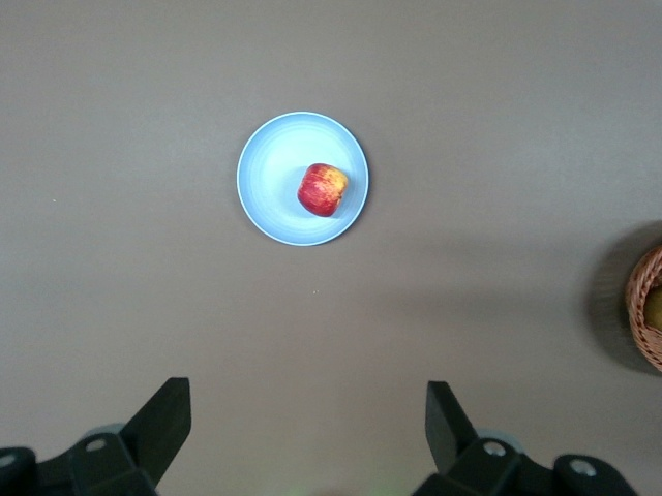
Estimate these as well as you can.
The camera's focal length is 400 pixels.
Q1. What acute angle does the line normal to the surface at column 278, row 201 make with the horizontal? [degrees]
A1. 85

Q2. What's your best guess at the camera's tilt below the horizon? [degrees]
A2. 81

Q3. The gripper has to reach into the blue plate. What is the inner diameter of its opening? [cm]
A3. 18.6

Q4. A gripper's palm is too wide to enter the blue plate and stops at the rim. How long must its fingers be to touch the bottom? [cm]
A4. 2.0

